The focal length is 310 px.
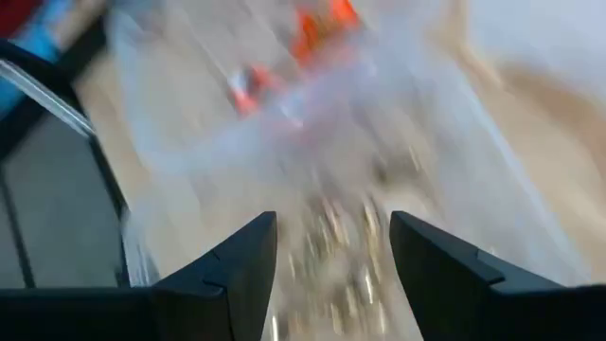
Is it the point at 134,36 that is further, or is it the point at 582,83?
the point at 134,36

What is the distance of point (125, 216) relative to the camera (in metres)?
0.433

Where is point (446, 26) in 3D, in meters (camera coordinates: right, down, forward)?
(0.150, -0.157, 0.331)

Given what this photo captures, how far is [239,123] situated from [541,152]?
329 mm

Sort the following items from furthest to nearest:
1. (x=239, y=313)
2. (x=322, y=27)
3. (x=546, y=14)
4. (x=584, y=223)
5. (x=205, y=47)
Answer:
(x=205, y=47)
(x=322, y=27)
(x=546, y=14)
(x=584, y=223)
(x=239, y=313)

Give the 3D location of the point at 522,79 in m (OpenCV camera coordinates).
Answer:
(0.207, -0.089, 0.294)

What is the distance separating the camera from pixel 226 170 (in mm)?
390

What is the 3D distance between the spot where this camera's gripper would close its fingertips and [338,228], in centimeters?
22.0

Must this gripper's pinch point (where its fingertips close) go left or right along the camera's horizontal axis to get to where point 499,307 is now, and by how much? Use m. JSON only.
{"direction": "right", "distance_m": 0.023}

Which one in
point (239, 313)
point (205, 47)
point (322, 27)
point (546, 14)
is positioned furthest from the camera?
point (205, 47)

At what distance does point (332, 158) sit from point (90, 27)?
0.512 m

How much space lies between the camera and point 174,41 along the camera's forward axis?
0.475m

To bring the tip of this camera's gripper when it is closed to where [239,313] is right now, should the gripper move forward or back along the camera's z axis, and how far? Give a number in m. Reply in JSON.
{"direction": "back", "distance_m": 0.044}

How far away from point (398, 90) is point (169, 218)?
0.327 metres

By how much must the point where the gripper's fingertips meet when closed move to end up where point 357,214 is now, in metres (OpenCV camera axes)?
(0.040, 0.027, 0.211)

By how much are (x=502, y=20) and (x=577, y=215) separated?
0.202m

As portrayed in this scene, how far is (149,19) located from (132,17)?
3.4cm

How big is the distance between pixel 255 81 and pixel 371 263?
26.6cm

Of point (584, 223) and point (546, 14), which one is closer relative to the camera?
point (584, 223)

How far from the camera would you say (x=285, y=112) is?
378mm

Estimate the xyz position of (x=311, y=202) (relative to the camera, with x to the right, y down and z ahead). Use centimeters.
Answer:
(0.3, 3.5, 34.2)

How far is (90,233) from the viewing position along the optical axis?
45.1cm

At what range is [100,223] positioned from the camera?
0.448m

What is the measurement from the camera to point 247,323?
72 mm

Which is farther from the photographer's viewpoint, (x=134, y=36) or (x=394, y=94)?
(x=134, y=36)

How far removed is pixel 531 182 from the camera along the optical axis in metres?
0.274

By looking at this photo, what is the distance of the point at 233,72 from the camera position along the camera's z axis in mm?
421
